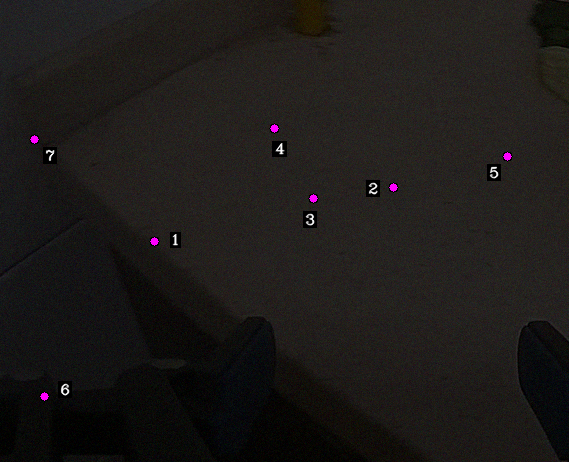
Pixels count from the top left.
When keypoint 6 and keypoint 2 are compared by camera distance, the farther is keypoint 2.
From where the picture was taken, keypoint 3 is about 31 cm away.
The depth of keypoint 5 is 32 cm.
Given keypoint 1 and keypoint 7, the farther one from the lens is keypoint 7.
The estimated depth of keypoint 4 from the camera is 35 cm.
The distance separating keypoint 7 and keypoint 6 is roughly 30 cm.
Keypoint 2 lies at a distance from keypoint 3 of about 4 cm.
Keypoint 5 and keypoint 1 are 18 cm apart.
